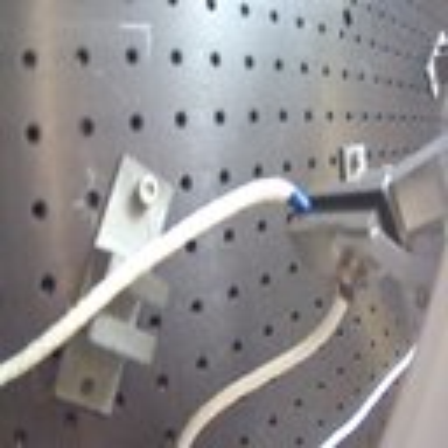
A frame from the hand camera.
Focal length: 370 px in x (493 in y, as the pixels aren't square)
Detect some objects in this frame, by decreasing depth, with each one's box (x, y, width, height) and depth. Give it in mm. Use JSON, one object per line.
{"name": "small metal block", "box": [340, 144, 28, 38], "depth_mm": 275}
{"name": "silver metal bracket", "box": [56, 158, 116, 258], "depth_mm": 169}
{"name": "small metal block", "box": [94, 158, 78, 101], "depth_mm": 165}
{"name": "small metal block", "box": [88, 315, 70, 49], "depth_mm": 138}

